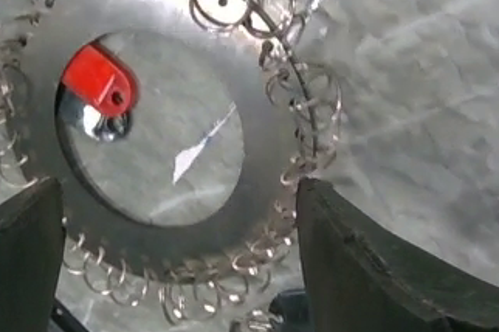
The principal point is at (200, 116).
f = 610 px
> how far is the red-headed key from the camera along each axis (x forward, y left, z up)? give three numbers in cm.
(25.2, 4.2, 1.6)
